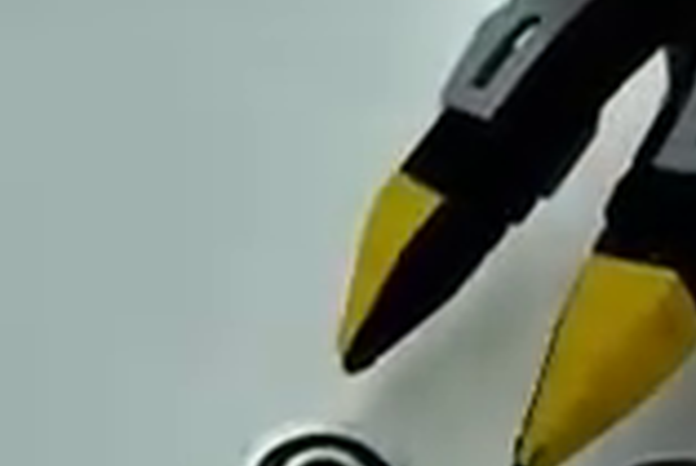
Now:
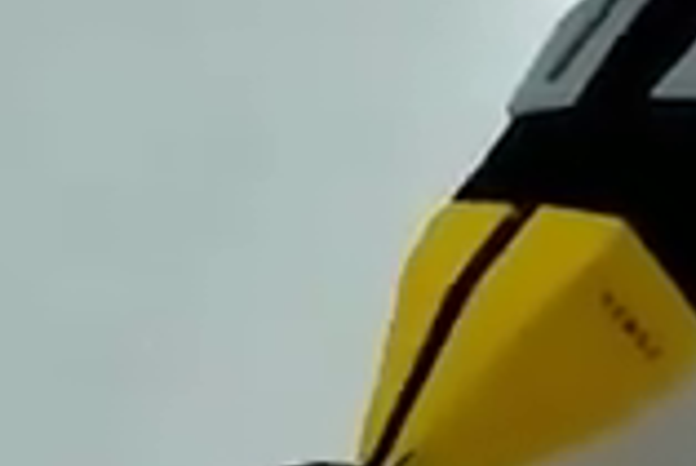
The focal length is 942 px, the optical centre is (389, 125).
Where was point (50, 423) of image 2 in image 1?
[114, 379]
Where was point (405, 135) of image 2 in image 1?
[375, 160]
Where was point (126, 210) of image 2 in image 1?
[155, 219]
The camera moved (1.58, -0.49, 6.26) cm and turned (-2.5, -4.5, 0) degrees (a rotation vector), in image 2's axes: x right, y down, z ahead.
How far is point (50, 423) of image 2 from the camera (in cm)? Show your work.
Same point in image 1: (114, 379)
Lens distortion: too large to triangulate
Depth by eye ≈ 17.6 cm
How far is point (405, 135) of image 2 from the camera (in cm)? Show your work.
Same point in image 1: (375, 160)
Lens distortion: small
With the camera's turn undone = (375, 160) rotated by (2.5, 4.5, 0) degrees = (449, 119)
Shift in x = 449 - 405 = 44 px
Pixels from centre = 449 - 389 = 60 px
Depth = (focal length · move right - pixels from centre · move ahead) / shift = (942 · 1.58 - 60 · 6.26) / 44 = (1488.36 - 375.6) / 44 = 1112.76 / 44 = 25.3 cm
